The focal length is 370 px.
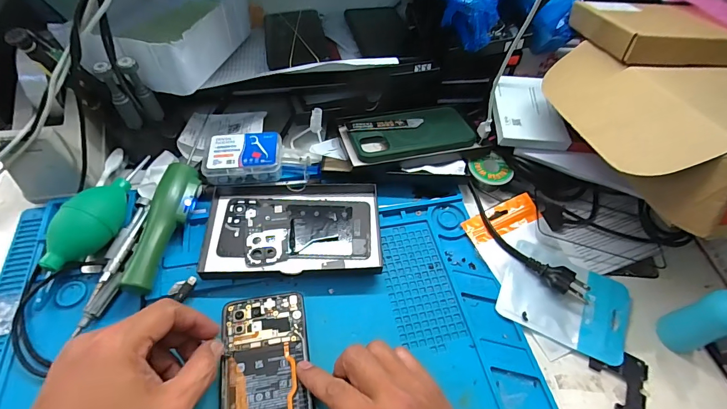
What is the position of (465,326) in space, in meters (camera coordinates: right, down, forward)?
(0.099, 0.117, 0.360)

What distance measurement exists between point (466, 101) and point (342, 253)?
273mm

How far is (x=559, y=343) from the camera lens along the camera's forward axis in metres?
0.355

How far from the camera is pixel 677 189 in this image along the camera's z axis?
297 mm

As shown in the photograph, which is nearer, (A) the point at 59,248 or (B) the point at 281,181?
(A) the point at 59,248

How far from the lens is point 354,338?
348 mm

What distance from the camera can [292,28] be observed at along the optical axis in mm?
512

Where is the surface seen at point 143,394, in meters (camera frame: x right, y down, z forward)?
(-0.137, 0.118, 0.233)

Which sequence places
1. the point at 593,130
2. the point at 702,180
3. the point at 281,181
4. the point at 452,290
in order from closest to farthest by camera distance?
1. the point at 702,180
2. the point at 593,130
3. the point at 452,290
4. the point at 281,181

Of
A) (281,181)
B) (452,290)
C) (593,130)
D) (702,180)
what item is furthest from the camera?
(281,181)

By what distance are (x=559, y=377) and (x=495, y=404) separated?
7.1 cm

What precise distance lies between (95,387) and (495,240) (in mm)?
363

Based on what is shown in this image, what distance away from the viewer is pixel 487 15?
15.71 inches

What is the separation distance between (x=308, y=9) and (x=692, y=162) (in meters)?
0.506

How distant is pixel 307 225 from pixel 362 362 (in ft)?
0.532

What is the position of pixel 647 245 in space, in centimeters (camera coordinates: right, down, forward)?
(32.3, 4.6, 42.5)

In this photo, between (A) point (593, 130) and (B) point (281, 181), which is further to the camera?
(B) point (281, 181)

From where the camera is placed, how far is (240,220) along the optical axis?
0.402 meters

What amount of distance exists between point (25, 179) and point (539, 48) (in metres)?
0.610

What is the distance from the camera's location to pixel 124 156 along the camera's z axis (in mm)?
436

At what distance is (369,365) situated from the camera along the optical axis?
0.281 metres

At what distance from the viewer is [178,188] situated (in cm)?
39.2
